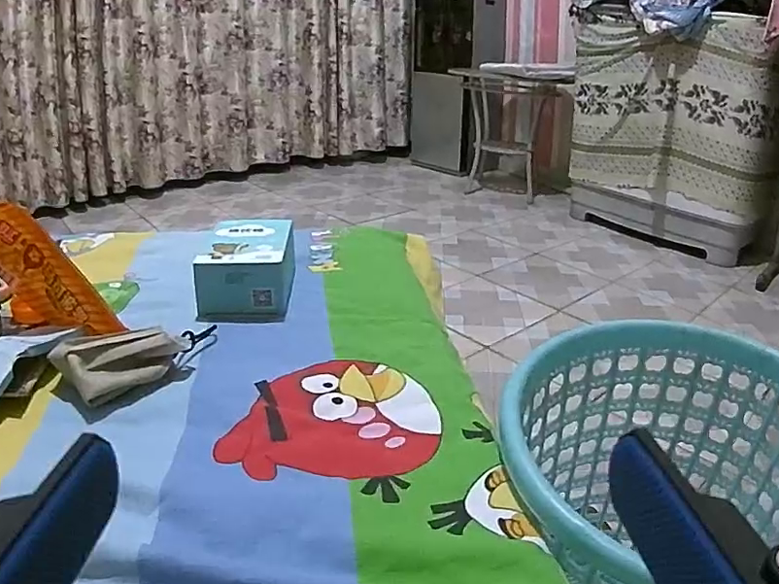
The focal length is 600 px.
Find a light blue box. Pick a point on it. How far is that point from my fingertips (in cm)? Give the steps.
Where the fingertips would meet: at (365, 424), depth: about 12.9 cm
Light blue box: at (242, 276), depth: about 45.3 cm
Ahead = object depth - fingertip depth = 45.3 - 12.9 = 32.4 cm
Right of the fingertips: about -9.2 cm
Down from the fingertips: about -2.3 cm
Distance = sqrt(ahead^2 + right^2 + down^2) = sqrt(32.4^2 + (-9.2)^2 + (-2.3)^2) = 33.8 cm
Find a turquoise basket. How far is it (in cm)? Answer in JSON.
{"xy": [760, 434], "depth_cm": 35.9}
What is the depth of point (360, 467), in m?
0.301
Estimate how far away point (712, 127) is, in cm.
172.6
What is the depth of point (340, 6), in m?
2.828
